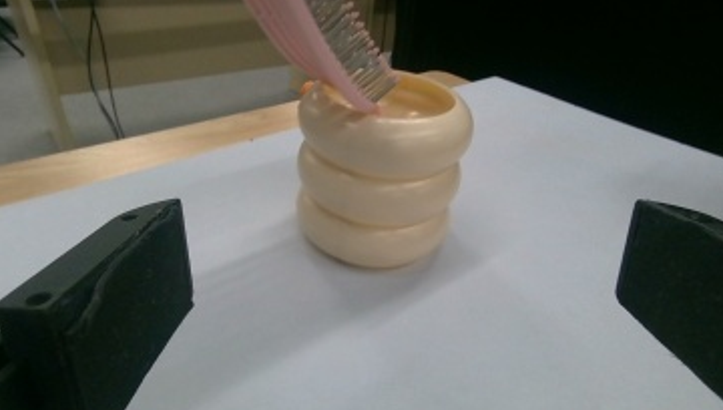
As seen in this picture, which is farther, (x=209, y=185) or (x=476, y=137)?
(x=476, y=137)

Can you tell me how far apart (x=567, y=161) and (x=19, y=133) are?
82.44 inches

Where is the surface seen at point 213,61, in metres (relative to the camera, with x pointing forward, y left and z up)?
(1.526, 0.520, 0.505)

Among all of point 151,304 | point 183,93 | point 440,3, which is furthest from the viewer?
point 183,93

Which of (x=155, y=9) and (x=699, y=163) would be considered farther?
(x=155, y=9)

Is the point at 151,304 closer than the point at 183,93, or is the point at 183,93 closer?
the point at 151,304

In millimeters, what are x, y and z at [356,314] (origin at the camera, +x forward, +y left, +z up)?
(245, 3, -62)

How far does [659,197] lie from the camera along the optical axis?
0.385 meters

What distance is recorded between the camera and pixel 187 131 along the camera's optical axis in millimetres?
449

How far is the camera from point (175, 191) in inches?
12.89

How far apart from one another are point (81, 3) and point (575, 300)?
4.754 ft

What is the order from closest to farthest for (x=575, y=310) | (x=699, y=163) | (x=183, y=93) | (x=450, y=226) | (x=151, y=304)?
(x=151, y=304), (x=575, y=310), (x=450, y=226), (x=699, y=163), (x=183, y=93)

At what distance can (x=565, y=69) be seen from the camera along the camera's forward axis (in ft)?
3.185

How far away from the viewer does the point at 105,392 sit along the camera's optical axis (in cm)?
6.4

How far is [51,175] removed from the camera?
1.180 ft

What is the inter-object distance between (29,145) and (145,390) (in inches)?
76.44

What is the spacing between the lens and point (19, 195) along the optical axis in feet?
1.086

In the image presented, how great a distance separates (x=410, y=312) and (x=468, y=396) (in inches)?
2.23

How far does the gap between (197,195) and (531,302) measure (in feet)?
0.797

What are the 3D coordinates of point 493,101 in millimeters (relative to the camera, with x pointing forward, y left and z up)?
(544, -163, 129)

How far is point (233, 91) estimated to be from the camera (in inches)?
88.47

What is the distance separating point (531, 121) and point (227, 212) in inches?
14.24

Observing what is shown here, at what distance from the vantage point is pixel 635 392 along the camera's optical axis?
0.220m
